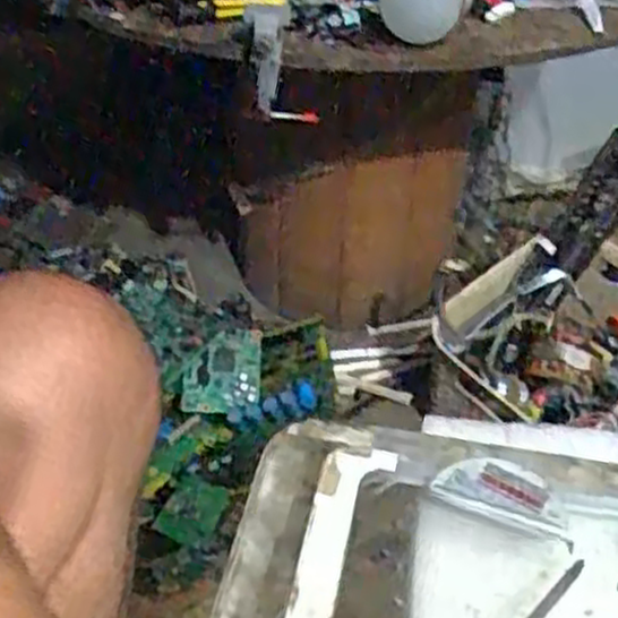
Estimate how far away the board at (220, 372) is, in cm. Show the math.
Opposite edges: (223, 330), (223, 415)
Physical size ≈ 9.2 cm
Apparent size = 415 - 330 = 85 px
Focal length ≈ 880 px
Distance = focal length × physical size / apparent size = 880 × 9.2 / 85 = 95.2 cm
